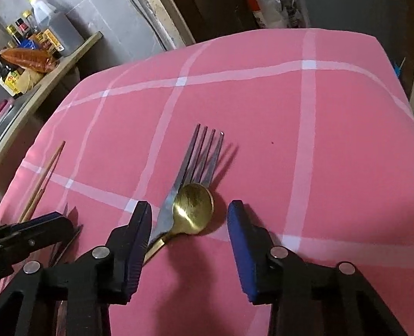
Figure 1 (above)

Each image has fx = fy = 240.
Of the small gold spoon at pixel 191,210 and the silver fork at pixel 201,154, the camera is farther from the silver fork.
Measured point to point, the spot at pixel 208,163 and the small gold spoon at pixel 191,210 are 3 cm apart.
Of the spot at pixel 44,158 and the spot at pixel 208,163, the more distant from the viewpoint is the spot at pixel 44,158.
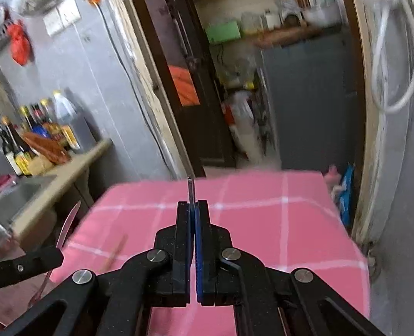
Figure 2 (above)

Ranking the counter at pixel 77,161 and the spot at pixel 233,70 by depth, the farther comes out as the spot at pixel 233,70.
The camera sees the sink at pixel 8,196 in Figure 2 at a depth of 73 cm.
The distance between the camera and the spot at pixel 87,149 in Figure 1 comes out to 21 cm.
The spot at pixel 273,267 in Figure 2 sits 27 cm from the camera.
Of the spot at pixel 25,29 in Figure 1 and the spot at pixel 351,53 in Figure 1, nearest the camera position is the spot at pixel 351,53 in Figure 1.
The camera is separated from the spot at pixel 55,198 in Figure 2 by 59 cm.
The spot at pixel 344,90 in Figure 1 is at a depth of 11 cm.
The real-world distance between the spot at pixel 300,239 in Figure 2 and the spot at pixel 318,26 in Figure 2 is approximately 103 cm.
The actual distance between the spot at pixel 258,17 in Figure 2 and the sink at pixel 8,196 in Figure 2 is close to 197 cm.
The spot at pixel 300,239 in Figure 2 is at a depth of 28 cm.
